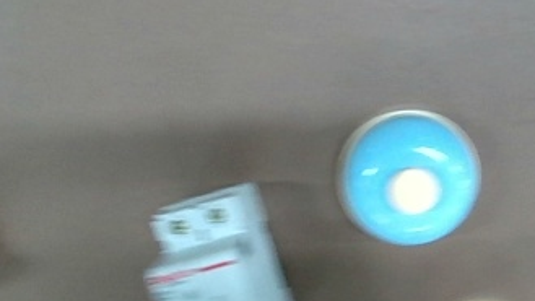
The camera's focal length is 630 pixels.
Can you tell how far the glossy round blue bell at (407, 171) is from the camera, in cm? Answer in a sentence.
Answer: The distance from the camera to the glossy round blue bell at (407, 171) is 26.4 cm.
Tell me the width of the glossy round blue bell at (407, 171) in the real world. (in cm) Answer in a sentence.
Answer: A gripper closing on the glossy round blue bell at (407, 171) needs an opening of about 6.4 cm.
